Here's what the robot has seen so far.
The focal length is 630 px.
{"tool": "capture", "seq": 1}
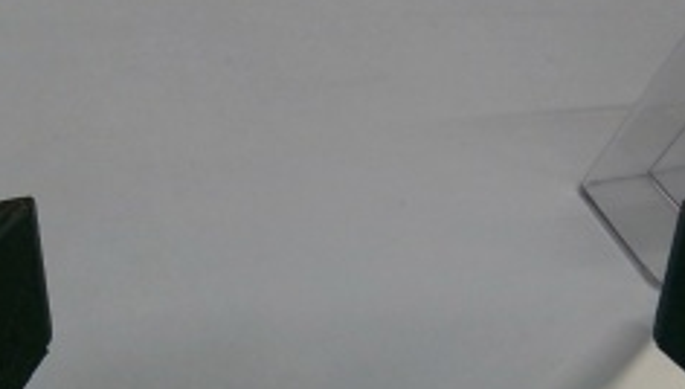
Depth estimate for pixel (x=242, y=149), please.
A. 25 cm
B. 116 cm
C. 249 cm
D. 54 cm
A
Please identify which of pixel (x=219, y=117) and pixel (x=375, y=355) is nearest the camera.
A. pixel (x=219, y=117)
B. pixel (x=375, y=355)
B
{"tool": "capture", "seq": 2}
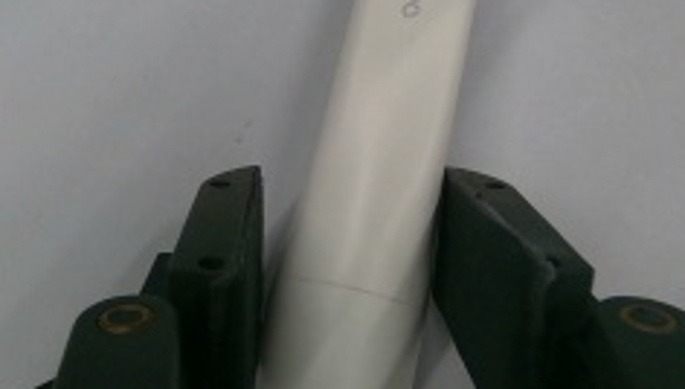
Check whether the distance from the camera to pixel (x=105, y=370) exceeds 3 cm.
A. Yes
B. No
A
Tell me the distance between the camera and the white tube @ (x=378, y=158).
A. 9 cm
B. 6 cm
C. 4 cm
A
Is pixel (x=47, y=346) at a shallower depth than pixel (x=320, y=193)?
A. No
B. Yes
A
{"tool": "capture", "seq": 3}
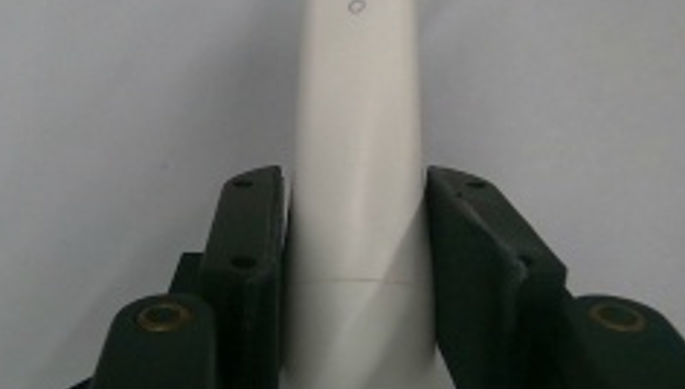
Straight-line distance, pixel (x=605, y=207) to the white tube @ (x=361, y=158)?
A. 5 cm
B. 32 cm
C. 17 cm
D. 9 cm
D
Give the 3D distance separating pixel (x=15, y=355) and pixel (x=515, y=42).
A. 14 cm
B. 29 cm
A
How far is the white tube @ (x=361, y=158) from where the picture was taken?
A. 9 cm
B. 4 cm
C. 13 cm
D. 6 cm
A
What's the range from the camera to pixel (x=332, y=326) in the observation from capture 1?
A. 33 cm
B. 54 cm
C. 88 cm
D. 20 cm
D
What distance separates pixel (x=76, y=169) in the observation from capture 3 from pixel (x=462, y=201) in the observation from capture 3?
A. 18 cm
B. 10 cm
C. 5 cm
B
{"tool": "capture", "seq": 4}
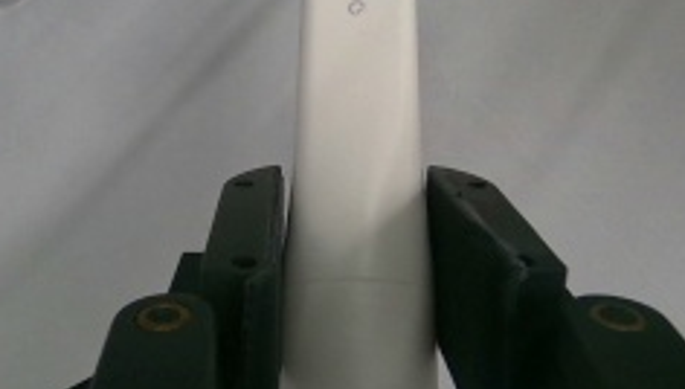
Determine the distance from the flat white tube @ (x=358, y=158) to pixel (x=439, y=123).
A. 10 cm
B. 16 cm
A
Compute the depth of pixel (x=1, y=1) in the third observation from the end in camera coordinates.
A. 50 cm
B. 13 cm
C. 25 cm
B
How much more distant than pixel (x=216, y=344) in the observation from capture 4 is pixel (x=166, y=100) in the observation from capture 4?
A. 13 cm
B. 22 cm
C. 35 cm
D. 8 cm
D
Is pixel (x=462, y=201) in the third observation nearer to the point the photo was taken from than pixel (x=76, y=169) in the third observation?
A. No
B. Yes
B
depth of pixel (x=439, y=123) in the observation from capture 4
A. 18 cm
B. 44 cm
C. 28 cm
A
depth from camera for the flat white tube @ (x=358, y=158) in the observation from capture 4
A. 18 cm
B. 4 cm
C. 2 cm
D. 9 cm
D
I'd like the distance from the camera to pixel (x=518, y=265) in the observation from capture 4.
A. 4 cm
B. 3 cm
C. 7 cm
C
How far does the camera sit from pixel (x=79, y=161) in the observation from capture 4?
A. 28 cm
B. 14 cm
B
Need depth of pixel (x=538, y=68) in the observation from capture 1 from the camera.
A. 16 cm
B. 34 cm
B
